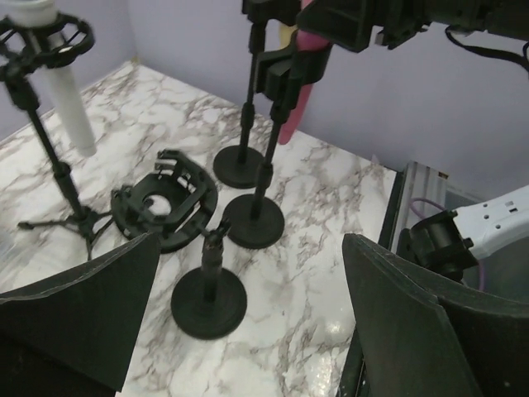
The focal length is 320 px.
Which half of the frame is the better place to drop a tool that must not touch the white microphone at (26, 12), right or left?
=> right
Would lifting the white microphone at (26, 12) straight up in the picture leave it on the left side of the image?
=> yes
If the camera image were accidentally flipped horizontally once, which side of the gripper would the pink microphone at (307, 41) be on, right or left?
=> left
